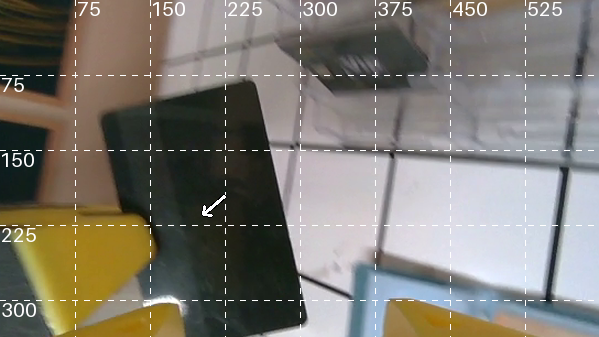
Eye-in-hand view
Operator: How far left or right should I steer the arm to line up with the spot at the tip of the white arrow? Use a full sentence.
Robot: Lining my fingers up with the spot at the tip of the white arrow takes a sideways move of 26 mm left.
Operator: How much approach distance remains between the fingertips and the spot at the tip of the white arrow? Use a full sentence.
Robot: The spot at the tip of the white arrow lies ahead of the gripper tips, along the gripper axis, by 54 mm.
